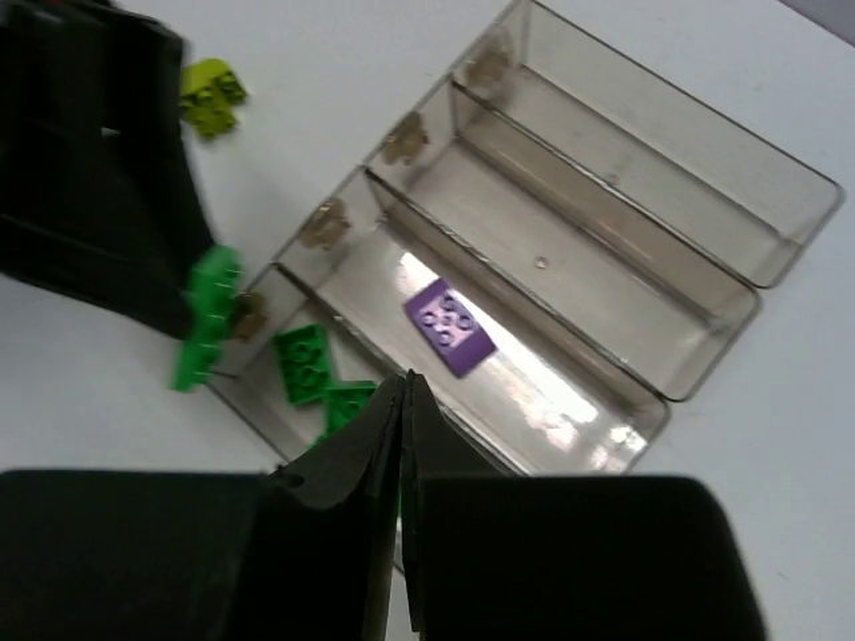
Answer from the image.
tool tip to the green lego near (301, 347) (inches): 8.1
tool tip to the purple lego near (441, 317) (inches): 7.4
